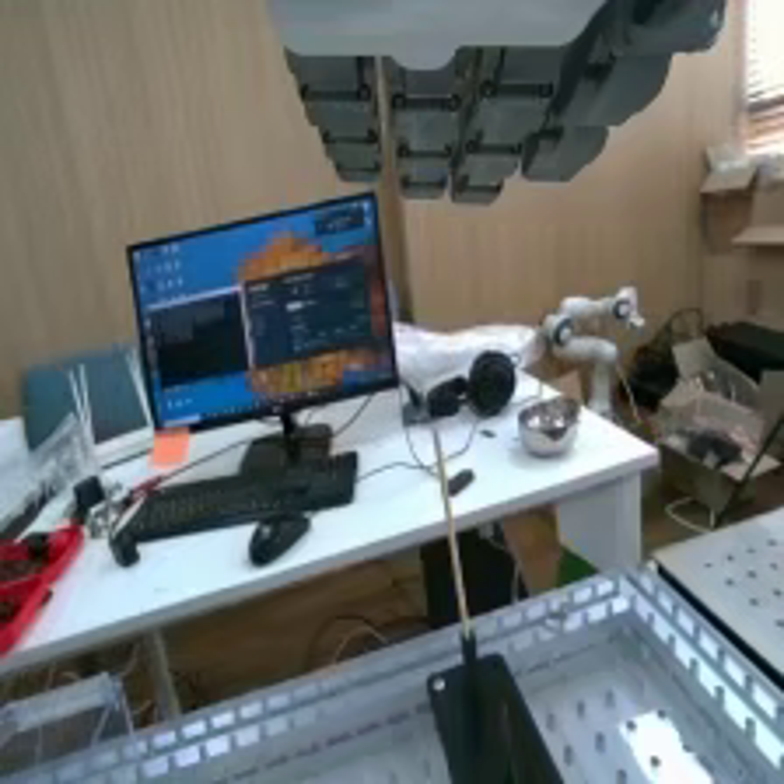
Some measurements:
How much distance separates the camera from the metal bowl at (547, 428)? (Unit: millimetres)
Roughly 864 millimetres.
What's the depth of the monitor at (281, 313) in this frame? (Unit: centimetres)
I'd say 105.2 centimetres.
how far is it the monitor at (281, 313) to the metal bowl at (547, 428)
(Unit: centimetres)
They're about 58.5 centimetres apart.
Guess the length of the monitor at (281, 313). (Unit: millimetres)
About 549 millimetres, I think.
